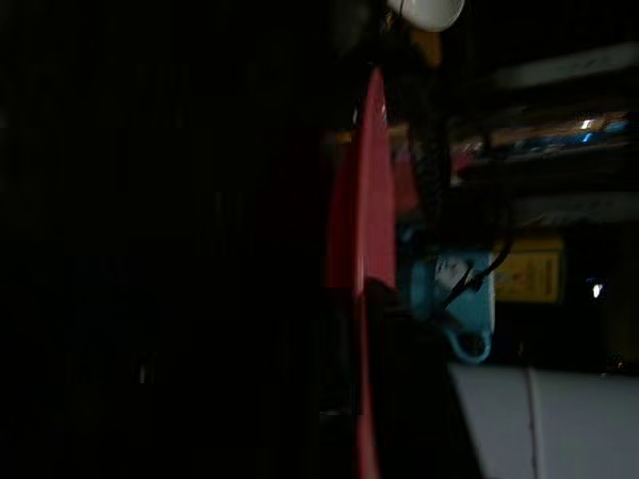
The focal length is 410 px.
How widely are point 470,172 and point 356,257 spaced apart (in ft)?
0.993

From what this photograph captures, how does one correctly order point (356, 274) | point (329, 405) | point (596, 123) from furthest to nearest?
point (596, 123) → point (356, 274) → point (329, 405)

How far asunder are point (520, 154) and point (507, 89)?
69 mm

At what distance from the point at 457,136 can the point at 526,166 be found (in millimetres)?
65

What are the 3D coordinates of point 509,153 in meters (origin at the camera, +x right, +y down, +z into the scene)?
(0.170, -0.070, 0.356)

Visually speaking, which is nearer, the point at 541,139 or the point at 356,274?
the point at 356,274

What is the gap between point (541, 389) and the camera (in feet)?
1.128

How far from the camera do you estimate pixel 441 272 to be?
39.7 cm

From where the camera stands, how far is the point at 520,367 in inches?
15.20

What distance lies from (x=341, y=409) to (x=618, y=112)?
36.5 cm

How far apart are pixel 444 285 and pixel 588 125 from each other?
18.2cm

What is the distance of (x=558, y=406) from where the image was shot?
32.7 centimetres

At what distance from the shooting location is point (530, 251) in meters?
0.437

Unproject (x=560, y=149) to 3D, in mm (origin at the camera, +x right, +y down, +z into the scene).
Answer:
(207, -71, 342)

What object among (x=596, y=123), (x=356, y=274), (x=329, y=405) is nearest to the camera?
(x=329, y=405)

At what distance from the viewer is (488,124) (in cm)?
36.4

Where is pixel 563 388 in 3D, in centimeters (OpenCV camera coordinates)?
(21.1, 13.4, 34.5)

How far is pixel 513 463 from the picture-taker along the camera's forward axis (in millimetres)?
300

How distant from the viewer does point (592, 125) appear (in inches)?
12.97

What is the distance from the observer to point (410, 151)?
308 mm

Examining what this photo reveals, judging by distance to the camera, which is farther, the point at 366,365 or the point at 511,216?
the point at 511,216

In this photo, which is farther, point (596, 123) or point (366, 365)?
point (596, 123)

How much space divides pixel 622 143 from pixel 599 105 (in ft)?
0.117
